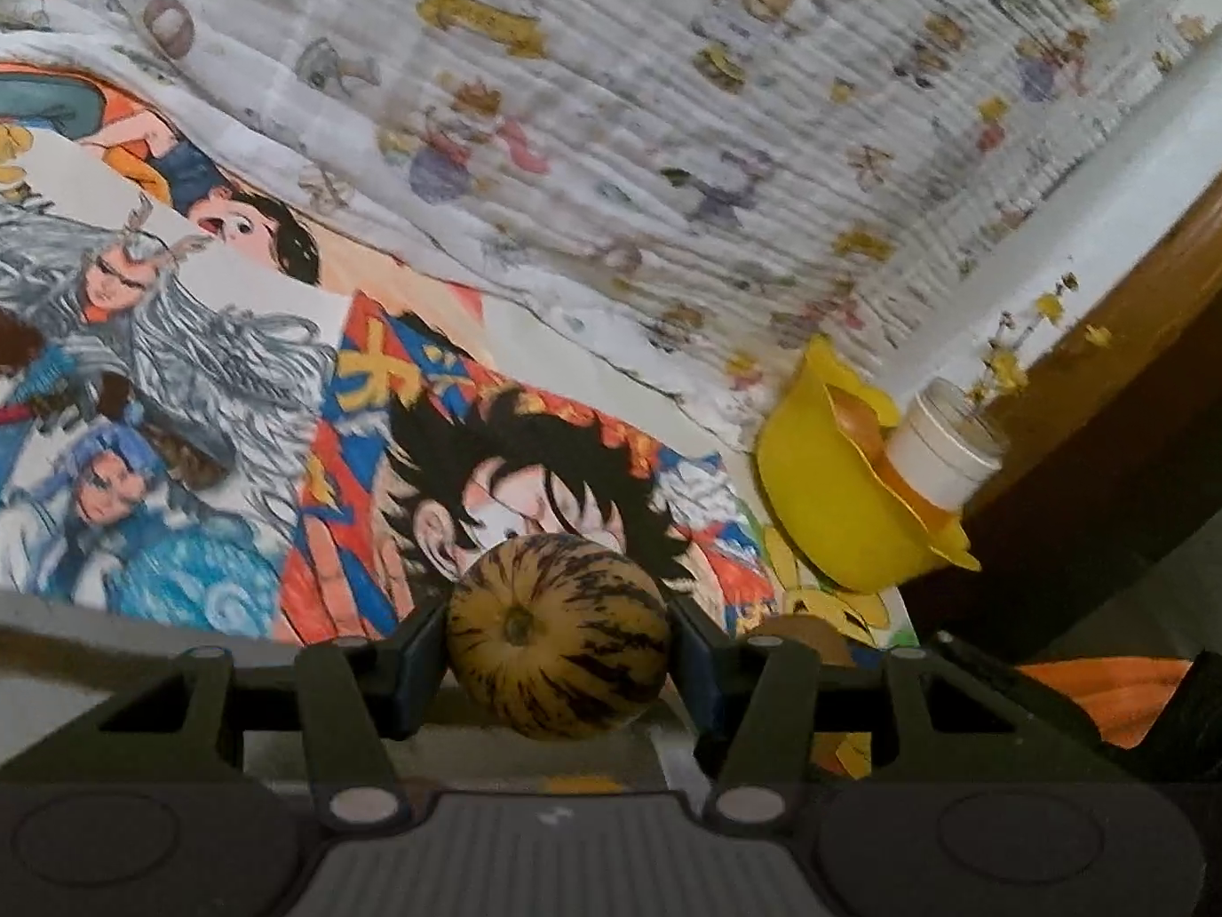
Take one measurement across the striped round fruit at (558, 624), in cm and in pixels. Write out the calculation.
Real span ≈ 4.4 cm
Opposite edges: (558, 534), (558, 738)
Apparent span = 738 - 534 = 204 px
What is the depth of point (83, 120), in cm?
23.9
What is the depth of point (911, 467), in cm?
41.4
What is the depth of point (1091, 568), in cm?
49.8
